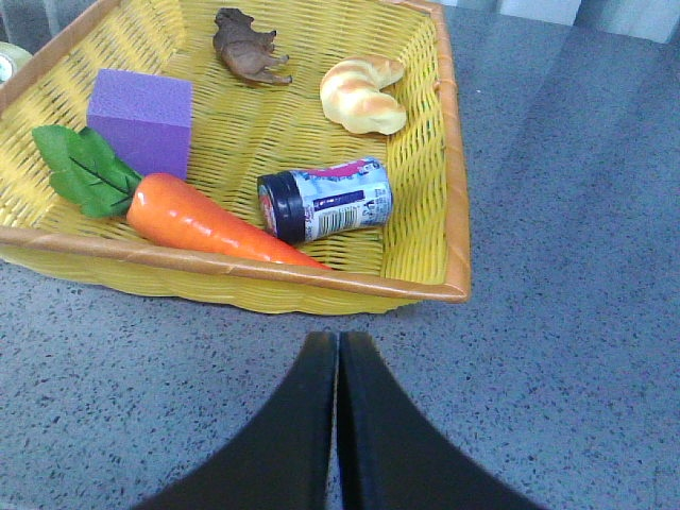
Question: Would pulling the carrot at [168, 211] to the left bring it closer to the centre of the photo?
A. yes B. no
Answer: B.

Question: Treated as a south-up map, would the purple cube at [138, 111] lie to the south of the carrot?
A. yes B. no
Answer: A.

